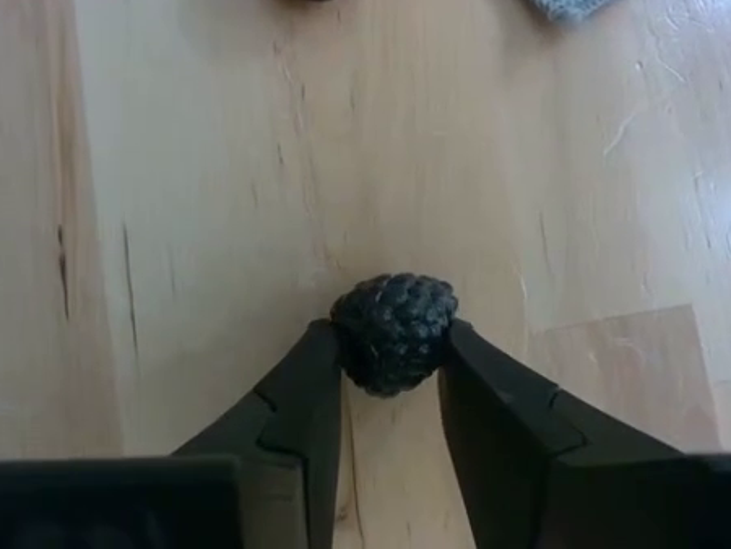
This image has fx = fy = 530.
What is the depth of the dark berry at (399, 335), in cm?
10.6
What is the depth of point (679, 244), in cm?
13.7
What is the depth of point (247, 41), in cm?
12.4
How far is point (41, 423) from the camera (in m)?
0.109
